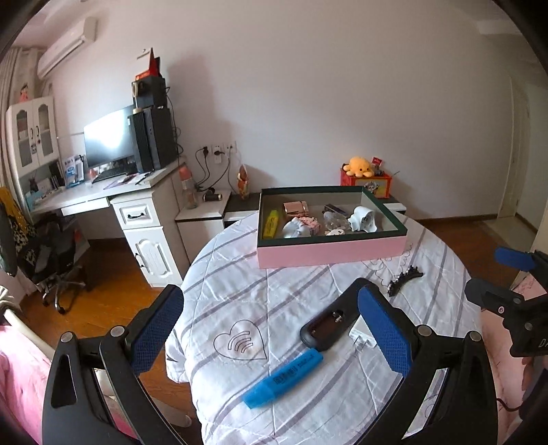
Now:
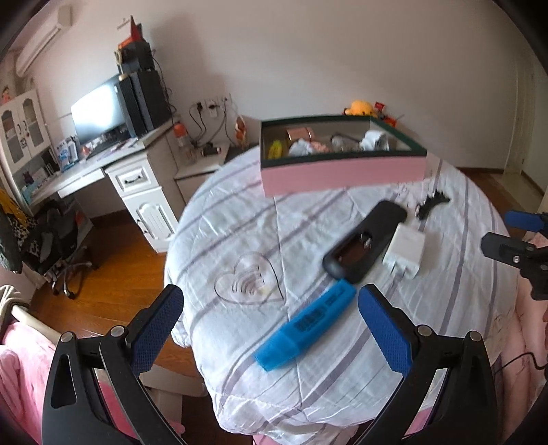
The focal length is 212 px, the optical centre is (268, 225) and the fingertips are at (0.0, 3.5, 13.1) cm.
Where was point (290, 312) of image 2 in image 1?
[271, 369]
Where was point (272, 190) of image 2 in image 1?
[265, 264]
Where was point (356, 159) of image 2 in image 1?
[340, 241]
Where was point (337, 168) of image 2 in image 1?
[323, 248]
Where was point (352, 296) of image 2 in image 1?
[319, 360]
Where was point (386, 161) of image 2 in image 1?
[367, 242]
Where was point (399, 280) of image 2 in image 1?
[360, 349]
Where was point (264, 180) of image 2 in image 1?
[259, 255]
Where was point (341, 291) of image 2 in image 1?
[311, 357]
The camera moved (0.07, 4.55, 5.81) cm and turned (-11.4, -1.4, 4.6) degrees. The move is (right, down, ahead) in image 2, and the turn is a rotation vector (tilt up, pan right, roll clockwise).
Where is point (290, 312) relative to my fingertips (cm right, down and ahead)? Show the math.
Match in image 1: (271, 369)
Lens distortion: too large to triangulate
Depth ≈ 17.2 cm
Right of the camera ≈ 1.9 cm
Down from the camera ≈ 7.6 cm
From the fingertips = (right, down, depth) − fingertips = (1.9, 7.6, 17.2) − (0.0, 3.5, 13.1) = (1.9, 4.1, 4.1) cm
Would closing now pinch that exact spot? no
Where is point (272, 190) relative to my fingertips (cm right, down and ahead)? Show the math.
Match in image 1: (265, 264)
Lens distortion: too large to triangulate
Depth ≈ 30.4 cm
Right of the camera = (x − centre x) × depth / focal length = (272 − 268) × 30.4 / 212 = 0.6 cm
Down from the camera = (y − centre y) × depth / focal length = (190 − 225) × 30.4 / 212 = -5.0 cm
From the fingertips = (right, down, depth) − fingertips = (0.6, -5.0, 30.4) − (0.0, 3.5, 13.1) = (0.6, -8.5, 17.3) cm
Would closing now pinch that exact spot? no
